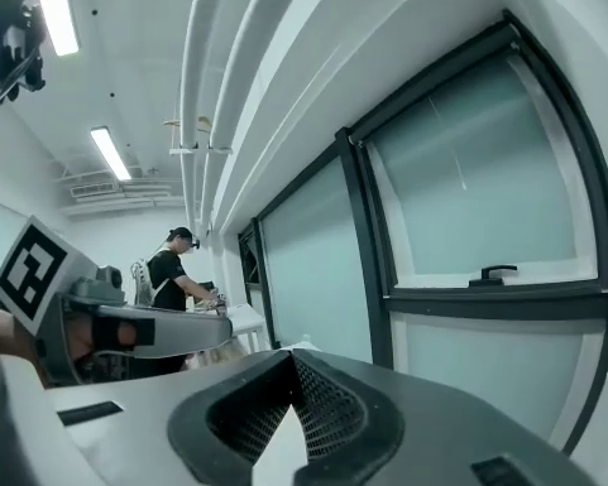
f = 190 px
**What's the range from the camera to the point at (363, 343)? (Unit: m)**
The point at (363, 343) appears at a camera distance of 1.026 m.

**Of the point at (121, 216) and the point at (307, 155), which has the smaller depth?**
Comparing the point at (121, 216) with the point at (307, 155), the nearer to the camera is the point at (307, 155).

**is the point at (118, 258) behind the point at (286, 139) depth-wise
Write 1 for yes and 0 for no.**
1

